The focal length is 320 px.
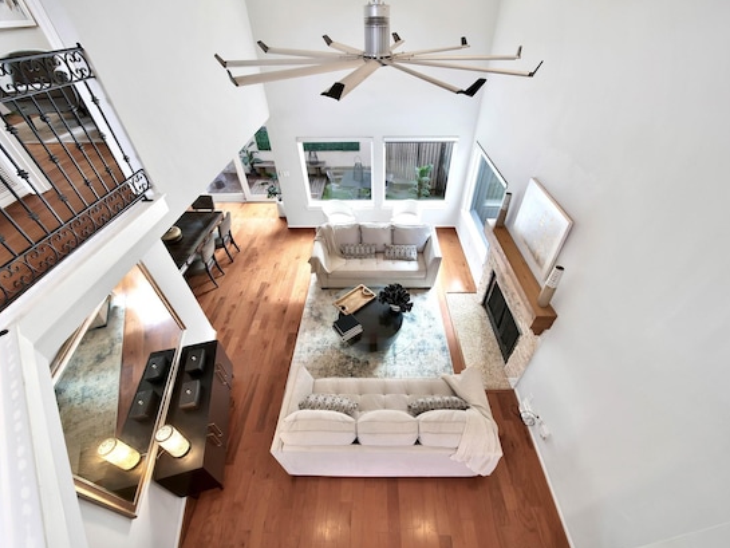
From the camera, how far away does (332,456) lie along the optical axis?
9.39ft

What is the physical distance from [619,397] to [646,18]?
255 centimetres

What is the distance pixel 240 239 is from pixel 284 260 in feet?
4.24

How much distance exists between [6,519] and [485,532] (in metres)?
3.22

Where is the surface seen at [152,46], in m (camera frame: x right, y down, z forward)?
(-1.68, -1.81, 2.58)

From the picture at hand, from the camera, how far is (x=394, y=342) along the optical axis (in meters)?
4.45

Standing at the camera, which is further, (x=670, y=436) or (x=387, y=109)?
(x=387, y=109)

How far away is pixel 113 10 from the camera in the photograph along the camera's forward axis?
2251 mm

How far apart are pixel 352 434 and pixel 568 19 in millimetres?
4175

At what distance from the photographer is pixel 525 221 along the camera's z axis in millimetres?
3470

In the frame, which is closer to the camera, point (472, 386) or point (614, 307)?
point (614, 307)

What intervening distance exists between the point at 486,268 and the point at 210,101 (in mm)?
4021

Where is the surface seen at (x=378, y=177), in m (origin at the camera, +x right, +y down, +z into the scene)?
(0.28, -1.85, 6.10)

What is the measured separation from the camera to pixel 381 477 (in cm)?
320

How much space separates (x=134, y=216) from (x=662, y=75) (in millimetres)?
3651

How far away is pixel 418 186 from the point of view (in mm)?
6419

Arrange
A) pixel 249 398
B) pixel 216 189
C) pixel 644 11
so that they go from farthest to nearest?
pixel 216 189
pixel 249 398
pixel 644 11

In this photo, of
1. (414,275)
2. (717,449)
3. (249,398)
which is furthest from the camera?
(414,275)

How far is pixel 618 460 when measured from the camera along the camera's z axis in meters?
2.23

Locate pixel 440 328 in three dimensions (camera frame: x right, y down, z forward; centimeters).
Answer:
(111, 80, 462)

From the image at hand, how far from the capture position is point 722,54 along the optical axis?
5.16 ft

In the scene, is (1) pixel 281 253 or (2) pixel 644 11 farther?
(1) pixel 281 253

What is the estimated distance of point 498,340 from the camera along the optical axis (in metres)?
4.33
